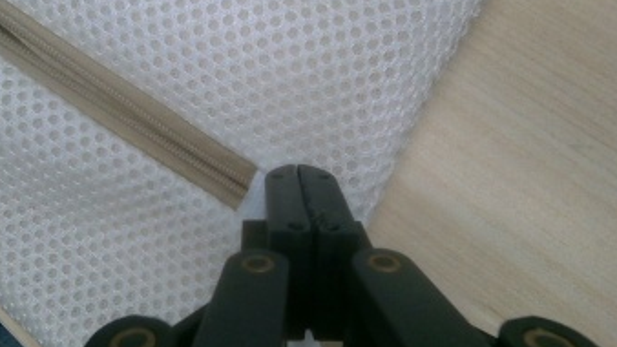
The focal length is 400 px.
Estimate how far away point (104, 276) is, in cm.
9.5
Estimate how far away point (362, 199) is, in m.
0.09
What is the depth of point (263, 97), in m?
0.10
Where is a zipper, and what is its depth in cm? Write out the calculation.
Position in the image: (112, 101)
Endpoints: (51, 88), (76, 50)
Size in pixels = sqrt((76 - 51)^2 + (88 - 50)^2) = 45 px
Real size ≈ 1.2 cm
Depth = focal length * real size / size in pixels = 400 * 1.2 / 45 = 10.7 cm
